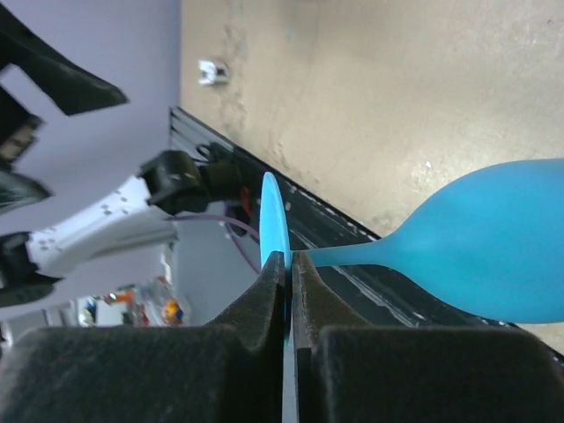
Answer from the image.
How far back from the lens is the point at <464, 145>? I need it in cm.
32.4cm
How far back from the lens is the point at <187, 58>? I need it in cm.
72.9cm
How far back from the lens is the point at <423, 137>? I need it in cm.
35.5cm
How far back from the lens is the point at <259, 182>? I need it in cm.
58.7cm
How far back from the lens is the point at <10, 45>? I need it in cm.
27.8cm
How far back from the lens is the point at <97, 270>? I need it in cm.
103.5cm
